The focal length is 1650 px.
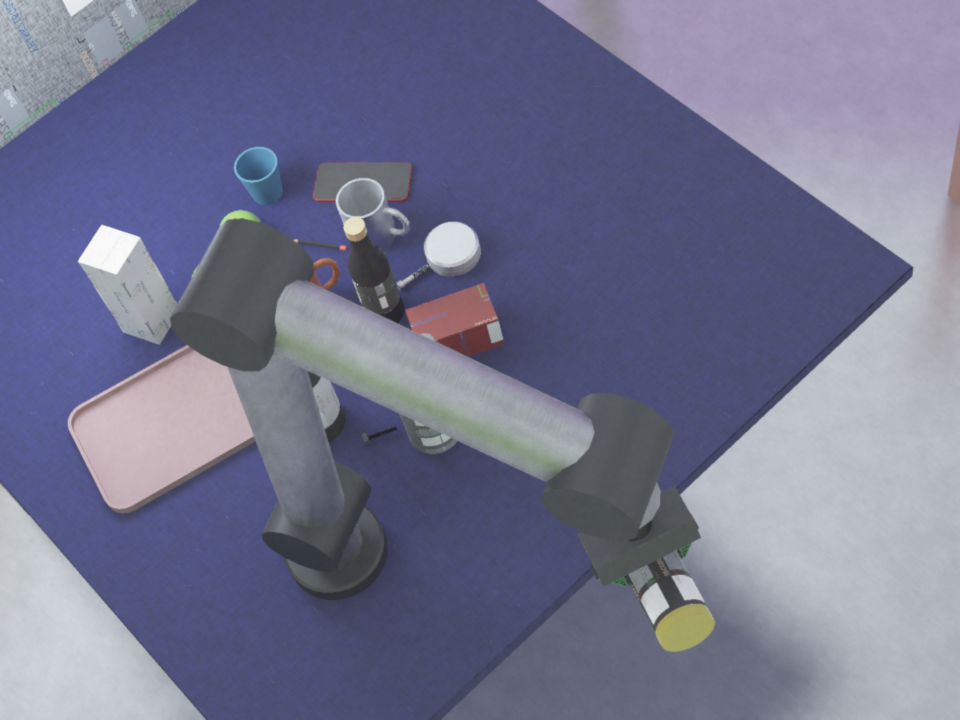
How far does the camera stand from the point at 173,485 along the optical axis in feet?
7.956

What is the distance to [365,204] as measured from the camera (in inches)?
102.46

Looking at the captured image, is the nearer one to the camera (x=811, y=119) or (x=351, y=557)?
(x=351, y=557)

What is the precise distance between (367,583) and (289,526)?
0.614 ft

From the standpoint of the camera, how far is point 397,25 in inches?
111.37

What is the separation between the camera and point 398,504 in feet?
7.752

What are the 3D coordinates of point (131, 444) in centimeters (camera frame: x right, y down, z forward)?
(-52.4, 12.7, 247.6)

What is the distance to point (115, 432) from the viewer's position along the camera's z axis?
2.491 meters

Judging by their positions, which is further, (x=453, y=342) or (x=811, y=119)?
(x=811, y=119)

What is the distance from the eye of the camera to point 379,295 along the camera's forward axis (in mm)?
2442

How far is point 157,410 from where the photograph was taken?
250.0cm

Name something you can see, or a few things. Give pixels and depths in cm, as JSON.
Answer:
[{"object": "bottle", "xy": [372, 273], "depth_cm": 239.6}, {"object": "box", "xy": [459, 321], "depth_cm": 241.8}]

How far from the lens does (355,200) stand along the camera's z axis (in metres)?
2.586

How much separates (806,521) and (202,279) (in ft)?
6.098

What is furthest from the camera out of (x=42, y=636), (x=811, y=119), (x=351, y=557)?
(x=811, y=119)

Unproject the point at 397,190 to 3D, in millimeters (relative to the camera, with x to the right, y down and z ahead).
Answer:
(-132, -272, 2639)

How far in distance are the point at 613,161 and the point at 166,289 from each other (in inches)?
28.72

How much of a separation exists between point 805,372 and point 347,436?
2.220ft
